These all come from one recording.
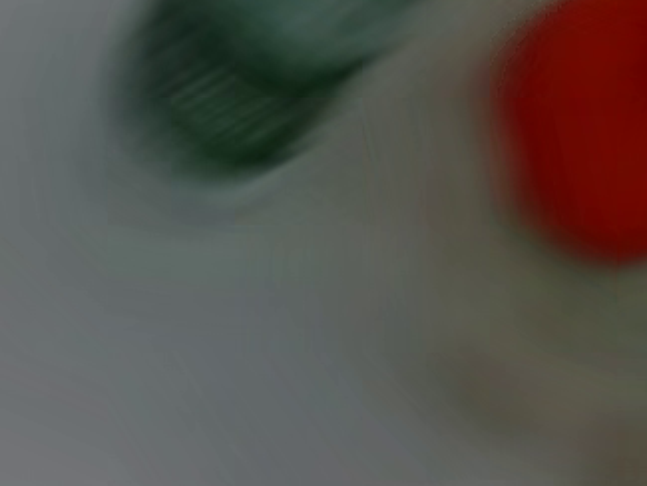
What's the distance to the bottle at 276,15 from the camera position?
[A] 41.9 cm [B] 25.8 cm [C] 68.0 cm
[B]
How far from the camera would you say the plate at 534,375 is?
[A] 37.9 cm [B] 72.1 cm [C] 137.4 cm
[A]
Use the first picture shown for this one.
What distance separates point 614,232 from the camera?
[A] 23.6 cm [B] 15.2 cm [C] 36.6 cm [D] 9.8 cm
[C]
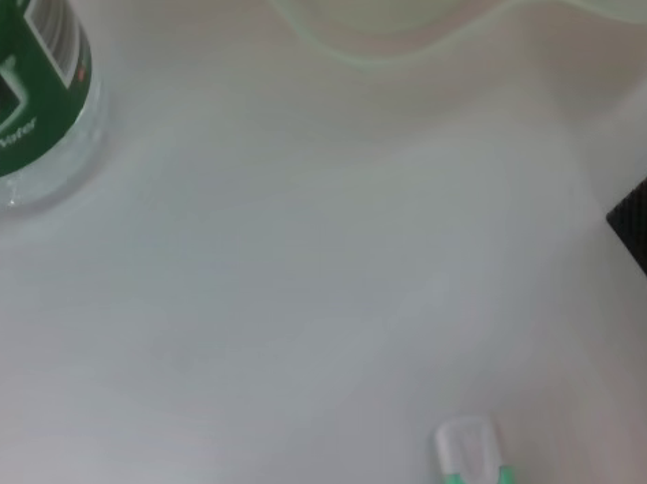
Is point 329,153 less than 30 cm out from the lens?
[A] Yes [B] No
[A]
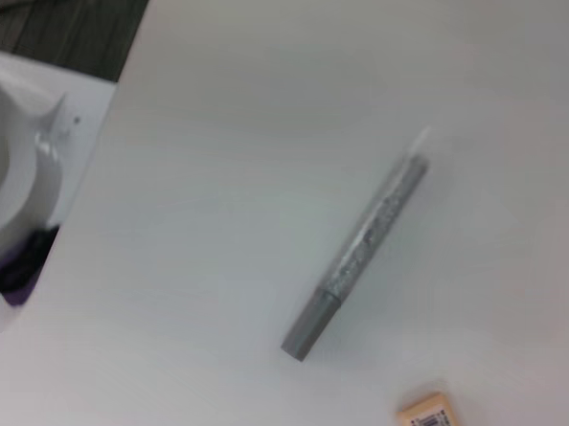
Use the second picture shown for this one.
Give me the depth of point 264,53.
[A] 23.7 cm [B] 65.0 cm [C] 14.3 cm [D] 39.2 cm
[A]
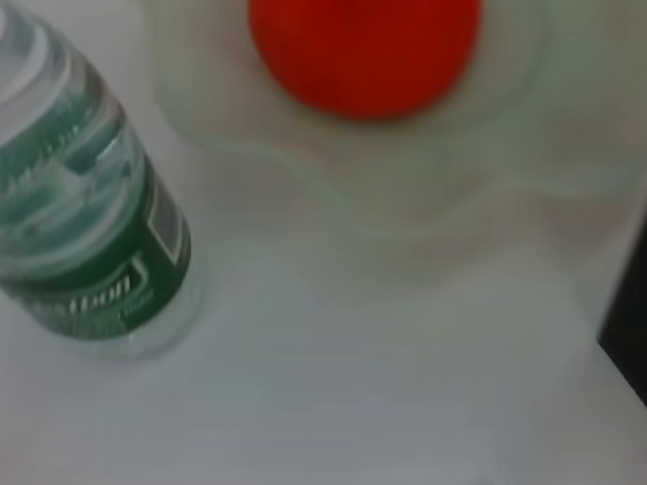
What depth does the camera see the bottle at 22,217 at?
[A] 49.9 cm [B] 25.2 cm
[B]
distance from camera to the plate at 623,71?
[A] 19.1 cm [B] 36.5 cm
[B]
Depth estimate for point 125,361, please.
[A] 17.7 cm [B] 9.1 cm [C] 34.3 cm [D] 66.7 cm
[C]
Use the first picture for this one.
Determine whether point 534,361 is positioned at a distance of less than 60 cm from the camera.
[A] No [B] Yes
[B]
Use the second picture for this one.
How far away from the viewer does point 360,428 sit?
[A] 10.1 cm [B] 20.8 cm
[B]
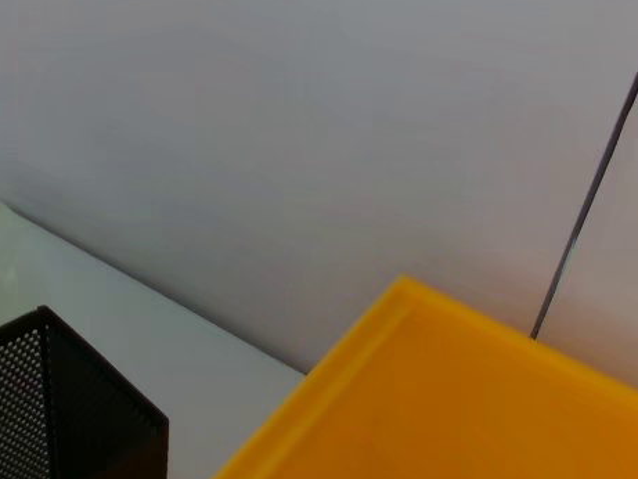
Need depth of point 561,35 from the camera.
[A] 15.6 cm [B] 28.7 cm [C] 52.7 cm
[B]
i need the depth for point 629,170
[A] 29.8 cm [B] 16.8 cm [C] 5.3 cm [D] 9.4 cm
[A]
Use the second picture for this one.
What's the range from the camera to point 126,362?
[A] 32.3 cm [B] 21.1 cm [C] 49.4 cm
[B]
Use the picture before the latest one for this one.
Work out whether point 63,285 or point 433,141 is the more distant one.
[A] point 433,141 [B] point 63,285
[A]
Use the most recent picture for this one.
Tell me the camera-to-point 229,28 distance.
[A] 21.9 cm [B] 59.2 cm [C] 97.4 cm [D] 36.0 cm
[D]
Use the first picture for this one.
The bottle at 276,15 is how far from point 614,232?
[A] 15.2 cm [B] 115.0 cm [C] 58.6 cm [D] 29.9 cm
[A]
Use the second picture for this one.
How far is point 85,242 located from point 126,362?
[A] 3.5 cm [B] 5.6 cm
[A]
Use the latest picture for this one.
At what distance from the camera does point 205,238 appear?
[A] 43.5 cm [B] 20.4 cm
[A]
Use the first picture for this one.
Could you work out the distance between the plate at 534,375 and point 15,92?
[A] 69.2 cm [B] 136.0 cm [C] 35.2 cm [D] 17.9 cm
[D]
